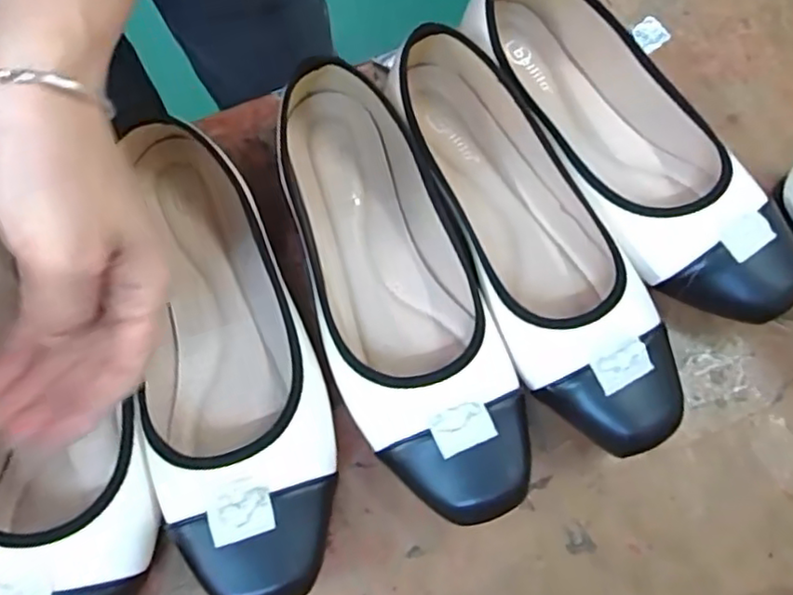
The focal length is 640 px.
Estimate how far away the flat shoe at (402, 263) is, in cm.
33.4
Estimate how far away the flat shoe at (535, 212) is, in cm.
34.0
